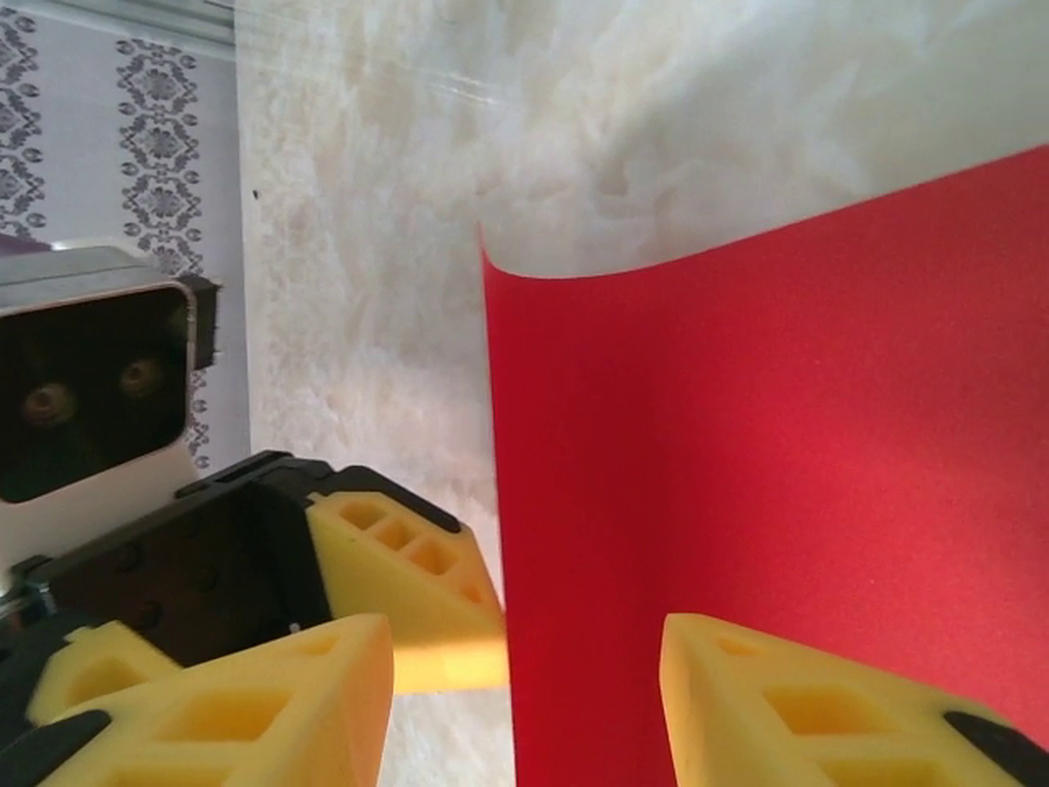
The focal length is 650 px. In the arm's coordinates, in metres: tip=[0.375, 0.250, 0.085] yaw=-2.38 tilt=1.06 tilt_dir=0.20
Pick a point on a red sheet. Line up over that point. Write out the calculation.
Red sheet: at (781, 433)
Spot straight below the gripper: (820, 575)
Error right in the image ~ -0.008 m
Error up in the image ~ 0.030 m
Image right, in the arm's axes = (cos(yaw), sin(yaw)) = (cos(-2.38), sin(-2.38)) = (-0.724, -0.690)
Image up, in the arm's axes = (-sin(yaw), cos(yaw)) = (0.690, -0.724)
Move = error right * image right + error up * image up = -0.008 * (-0.724, -0.690) + 0.030 * (0.690, -0.724) = (0.026, -0.016) m
Goal = tip + move = (0.375, 0.250) + (0.026, -0.016) = (0.401, 0.234) m
Distance to move = sqrt(0.026**2 + (-0.016)**2) = 0.031 m
Lined up already (within 0.02 m)? 0.031 >= 0.02, so no
